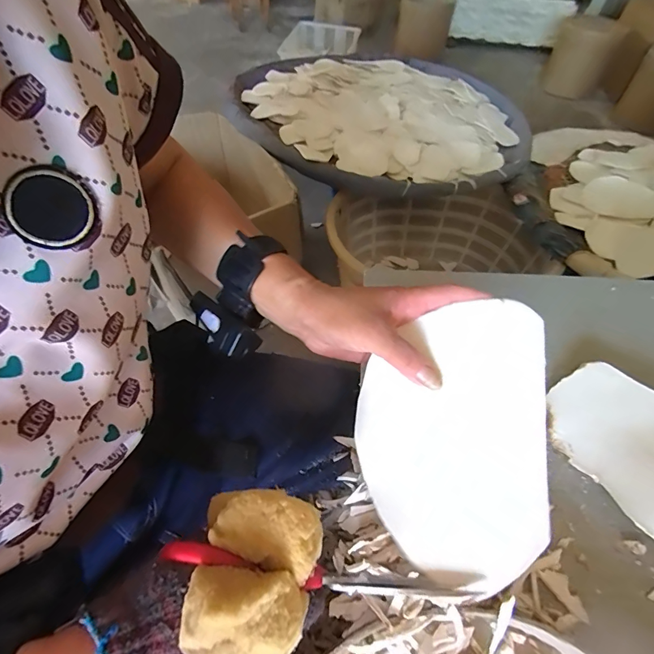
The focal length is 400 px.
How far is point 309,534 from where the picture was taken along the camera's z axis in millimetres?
204

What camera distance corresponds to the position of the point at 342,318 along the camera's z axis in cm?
28.3

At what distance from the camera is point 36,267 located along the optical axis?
17.7 cm

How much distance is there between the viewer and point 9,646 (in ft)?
0.63

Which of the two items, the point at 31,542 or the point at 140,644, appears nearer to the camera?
the point at 140,644

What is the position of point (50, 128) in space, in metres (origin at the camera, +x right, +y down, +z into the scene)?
(-0.122, -0.088, 0.174)

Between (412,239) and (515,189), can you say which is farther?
(412,239)

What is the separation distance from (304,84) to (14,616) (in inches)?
58.57

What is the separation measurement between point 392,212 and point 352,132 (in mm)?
254

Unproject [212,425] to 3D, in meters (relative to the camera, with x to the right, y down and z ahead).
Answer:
(-0.112, 0.096, 0.385)

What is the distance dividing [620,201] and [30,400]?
1158 millimetres

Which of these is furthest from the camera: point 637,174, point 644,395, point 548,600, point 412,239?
point 412,239

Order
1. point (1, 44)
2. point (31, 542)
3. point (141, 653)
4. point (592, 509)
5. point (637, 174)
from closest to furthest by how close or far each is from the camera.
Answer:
1. point (1, 44)
2. point (141, 653)
3. point (31, 542)
4. point (592, 509)
5. point (637, 174)

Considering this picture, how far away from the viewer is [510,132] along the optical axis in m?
1.17

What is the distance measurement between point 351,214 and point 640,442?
35.56 inches

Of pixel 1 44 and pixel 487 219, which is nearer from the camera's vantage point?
pixel 1 44

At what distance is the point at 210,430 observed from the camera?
0.38 meters

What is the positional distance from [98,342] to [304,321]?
0.14 meters

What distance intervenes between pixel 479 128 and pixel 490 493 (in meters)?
1.20

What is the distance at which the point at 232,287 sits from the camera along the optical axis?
33.3 centimetres

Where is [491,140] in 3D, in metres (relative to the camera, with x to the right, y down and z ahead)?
(0.475, -0.539, 1.142)

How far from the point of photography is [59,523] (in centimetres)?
23.4

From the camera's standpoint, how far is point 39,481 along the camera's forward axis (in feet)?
0.62
